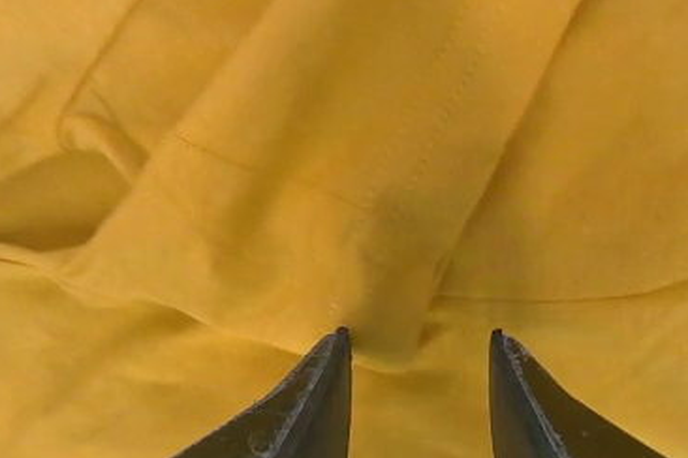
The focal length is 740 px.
1. Right or left: which way to slide the gripper toward the yellow cloth @ [647, 85]? Reply in plain English.
To center on the yellow cloth @ [647, 85], the arm must translate right.
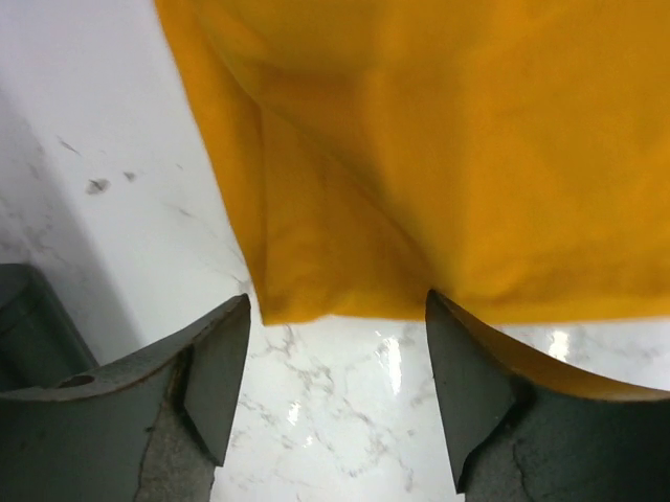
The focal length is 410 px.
2. Right or left: which way to slide the gripper toward the yellow cloth @ [466, 149]? Reply in plain English.
To center on the yellow cloth @ [466, 149], the arm must translate right.
